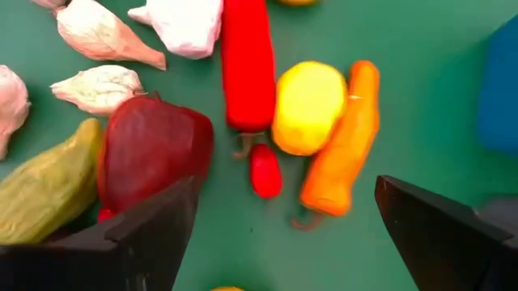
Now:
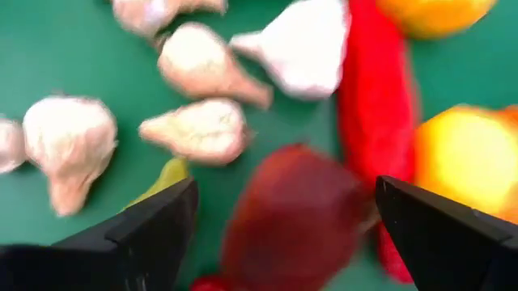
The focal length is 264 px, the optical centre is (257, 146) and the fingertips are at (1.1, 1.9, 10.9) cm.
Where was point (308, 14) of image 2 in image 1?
out of view
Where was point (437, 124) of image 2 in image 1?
[287, 76]
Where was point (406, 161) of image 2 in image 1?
[265, 106]
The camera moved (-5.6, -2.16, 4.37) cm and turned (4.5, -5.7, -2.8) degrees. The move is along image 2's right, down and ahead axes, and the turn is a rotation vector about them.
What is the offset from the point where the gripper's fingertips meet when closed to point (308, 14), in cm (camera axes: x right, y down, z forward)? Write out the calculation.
Match in image 1: out of view, so can't triangulate
Depth ≈ 14.3 cm
Right of the camera = (x - centre x) × depth / focal length = (308 - 257) × 14.3 / 264 = 2.8 cm
Down from the camera = (y - centre y) × depth / focal length = (14 - 146) × 14.3 / 264 = -7.2 cm
From the fingertips = (right, down, depth) - fingertips = (2.8, -7.2, 14.3) - (1.1, 1.9, 10.9) = (1.7, -9.1, 3.4) cm
If I closed now, would that point be between the fingertips? no
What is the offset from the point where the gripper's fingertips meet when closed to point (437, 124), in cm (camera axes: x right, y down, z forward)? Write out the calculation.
Match in image 1: (287, 76)
Lens distortion: small
With the camera's turn undone = (287, 76) rotated by (-4.5, 5.7, 2.8) degrees = (316, 99)
Shift in x = 316 - 437 = -121 px
Pixels from centre = 316 - 257 = 59 px
Depth = (focal length × move right - pixels from centre × move ahead) / shift = (264 × (-5.6) - 59 × 4.37) / (-121) = (-1478.4 - 257.83) / (-121) = -1736.23 / (-121) = 14.3 cm
Right of the camera = (x - centre x) × depth / focal length = (437 - 257) × 14.3 / 264 = 9.8 cm
Down from the camera = (y - centre y) × depth / focal length = (124 - 146) × 14.3 / 264 = -1.2 cm
From the fingertips = (right, down, depth) - fingertips = (9.8, -1.2, 14.3) - (1.1, 1.9, 10.9) = (8.7, -3.1, 3.4) cm
If I closed now, would that point be between the fingertips? no
